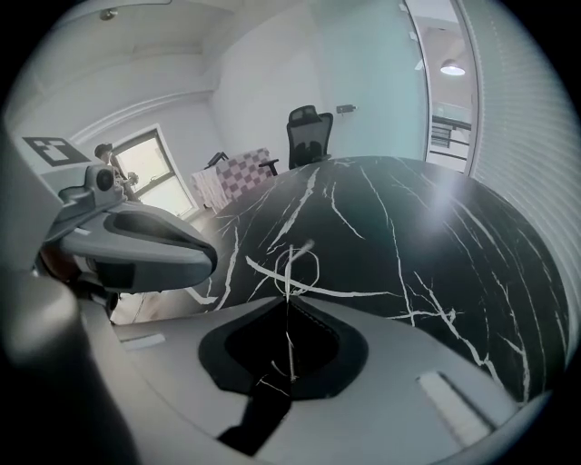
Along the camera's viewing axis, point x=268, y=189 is 38.8 cm out.
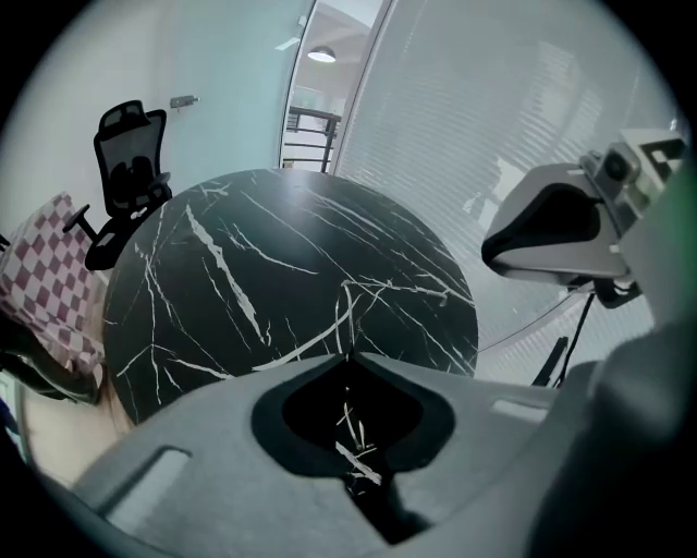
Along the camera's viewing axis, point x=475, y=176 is 38.9 cm out.
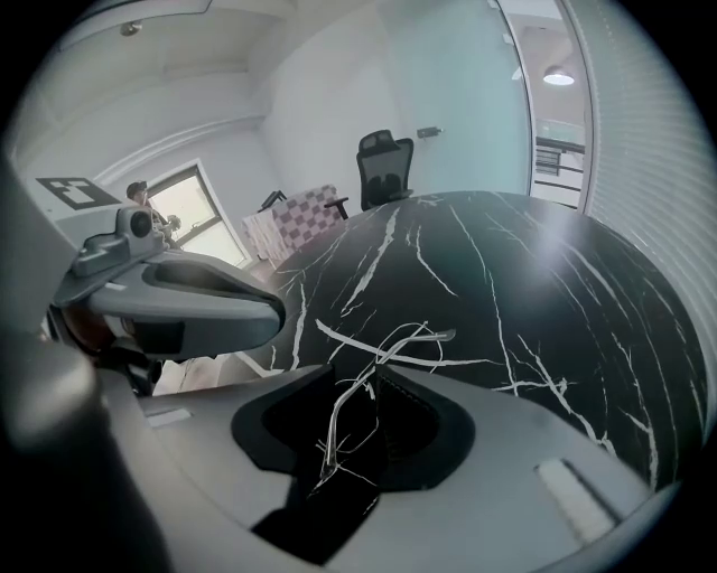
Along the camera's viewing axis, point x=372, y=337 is 15.9 cm out.
